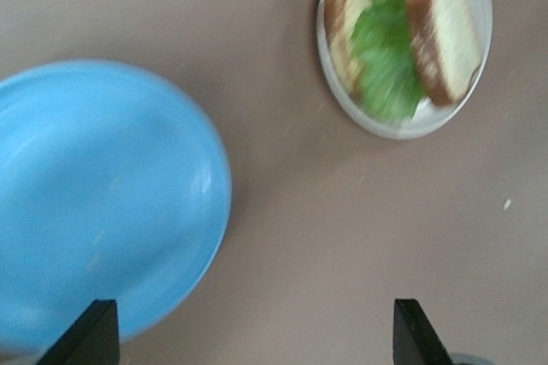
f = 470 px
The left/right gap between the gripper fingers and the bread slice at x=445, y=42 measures 12.6 cm to the right.
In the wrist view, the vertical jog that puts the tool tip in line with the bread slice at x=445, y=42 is 11.2 cm up.
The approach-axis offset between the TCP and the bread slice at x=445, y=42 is 18.8 cm.
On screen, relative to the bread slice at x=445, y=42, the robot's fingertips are lower.
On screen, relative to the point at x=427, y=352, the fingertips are higher.
